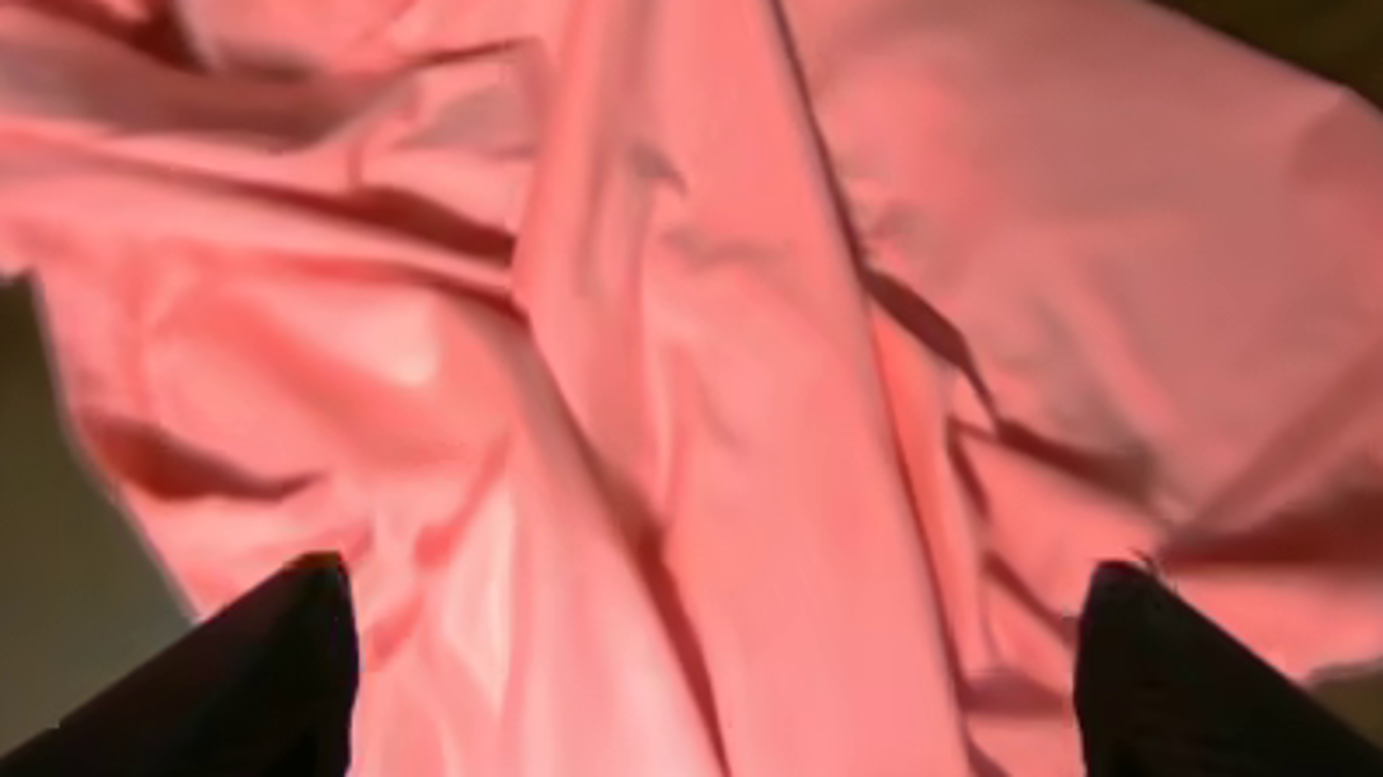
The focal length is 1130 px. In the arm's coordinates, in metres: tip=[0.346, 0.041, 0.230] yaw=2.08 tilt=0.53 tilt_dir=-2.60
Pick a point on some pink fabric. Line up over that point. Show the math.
Pink fabric: at (684, 259)
Spot straight below the gripper: (738, 434)
Error right in the image ≈ -0.016 m
Error up in the image ≈ 0.051 m
Image right, in the arm's axes = (cos(yaw), sin(yaw)) = (cos(2.08), sin(2.08)) = (-0.487, 0.873)
Image up, in the arm's axes = (-sin(yaw), cos(yaw)) = (-0.873, -0.487)
Move = error right × image right + error up × image up = -0.016 × (-0.487, 0.873) + 0.051 × (-0.873, -0.487) = (-0.037, -0.039) m
Goal = tip + move = (0.346, 0.041) + (-0.037, -0.039) = (0.309, 0.002) m
Length of the move = √((-0.037)² + (-0.039)²) = 0.054 m
Lined up before moving (within 0.02 m)? 0.054 ≥ 0.02, so no
